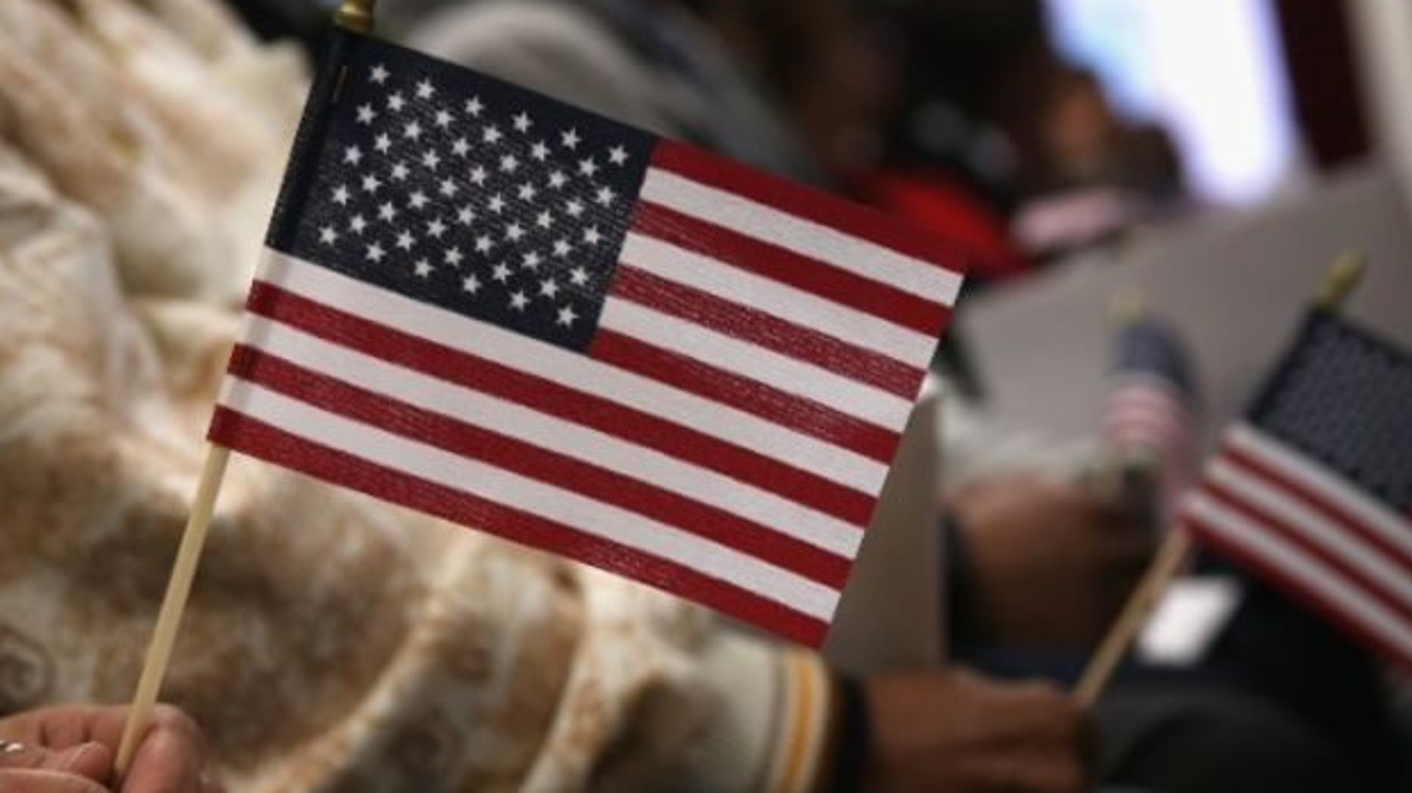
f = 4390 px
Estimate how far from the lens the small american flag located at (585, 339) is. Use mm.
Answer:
Somewhere near 1007 mm.
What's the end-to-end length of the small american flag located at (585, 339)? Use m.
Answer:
close to 0.151 m
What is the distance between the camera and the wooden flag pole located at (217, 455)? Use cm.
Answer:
About 97.7 cm.
